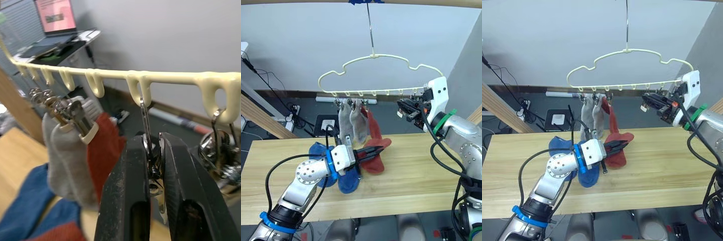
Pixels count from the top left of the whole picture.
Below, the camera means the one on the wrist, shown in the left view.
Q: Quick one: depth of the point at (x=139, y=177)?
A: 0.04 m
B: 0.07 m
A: B
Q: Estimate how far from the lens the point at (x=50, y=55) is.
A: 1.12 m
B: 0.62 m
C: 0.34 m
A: A
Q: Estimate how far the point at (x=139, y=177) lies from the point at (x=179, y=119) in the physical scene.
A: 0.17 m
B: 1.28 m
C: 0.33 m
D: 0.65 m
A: B
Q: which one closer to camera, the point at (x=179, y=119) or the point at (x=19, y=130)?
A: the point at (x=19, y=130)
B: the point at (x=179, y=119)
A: A
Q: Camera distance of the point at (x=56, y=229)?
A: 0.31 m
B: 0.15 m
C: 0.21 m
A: A
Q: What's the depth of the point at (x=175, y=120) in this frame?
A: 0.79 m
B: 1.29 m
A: B
